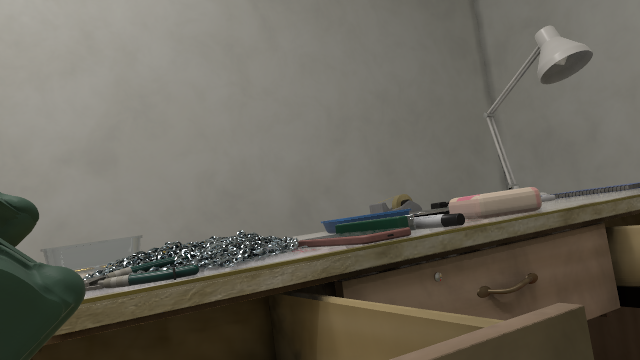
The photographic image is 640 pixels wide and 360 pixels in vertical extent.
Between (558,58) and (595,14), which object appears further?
(595,14)

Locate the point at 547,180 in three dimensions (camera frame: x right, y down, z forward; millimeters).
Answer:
(1057, 2, 2264)

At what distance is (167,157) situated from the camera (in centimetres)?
168.6

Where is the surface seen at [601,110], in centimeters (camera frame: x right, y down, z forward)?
(116.6, -28.8, 201.8)

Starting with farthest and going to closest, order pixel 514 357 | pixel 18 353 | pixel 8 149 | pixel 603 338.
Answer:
pixel 8 149 → pixel 603 338 → pixel 514 357 → pixel 18 353

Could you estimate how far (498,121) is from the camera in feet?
8.125

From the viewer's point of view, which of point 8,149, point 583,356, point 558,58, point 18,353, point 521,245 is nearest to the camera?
point 18,353

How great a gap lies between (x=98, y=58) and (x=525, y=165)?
1914 mm

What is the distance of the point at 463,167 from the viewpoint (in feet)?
7.706

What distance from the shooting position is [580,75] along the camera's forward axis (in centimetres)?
208.3

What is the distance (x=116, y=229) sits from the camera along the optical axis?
1.577m

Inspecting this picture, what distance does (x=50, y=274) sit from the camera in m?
0.180

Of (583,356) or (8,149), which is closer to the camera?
(583,356)

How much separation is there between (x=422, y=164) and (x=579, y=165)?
2.199ft

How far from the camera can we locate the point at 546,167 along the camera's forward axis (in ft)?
7.423

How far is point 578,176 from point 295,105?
1273 millimetres

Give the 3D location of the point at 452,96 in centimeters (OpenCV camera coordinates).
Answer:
(64.7, -40.8, 238.0)

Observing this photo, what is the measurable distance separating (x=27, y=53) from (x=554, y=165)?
2133 millimetres

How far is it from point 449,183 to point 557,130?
52.9cm

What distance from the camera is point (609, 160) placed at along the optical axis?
200.8 centimetres

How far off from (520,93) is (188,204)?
1.646 meters

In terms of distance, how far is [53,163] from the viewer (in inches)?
59.72

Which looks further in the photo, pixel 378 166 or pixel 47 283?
pixel 378 166
